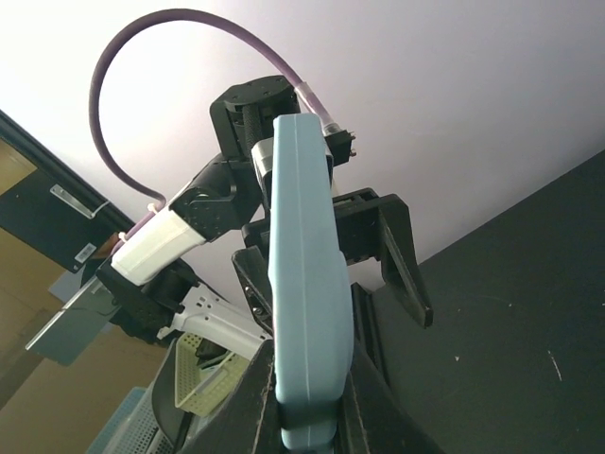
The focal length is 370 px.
Point (482,358): less than 110 cm from camera?
Yes.
Where along the depth axis is point (39,86), counting from the camera (centimeters)?
68.0 cm.
Tell me how far into the scene point (476,49) sits, measured from the camera. (Unit: centimeters)
61.5 cm.
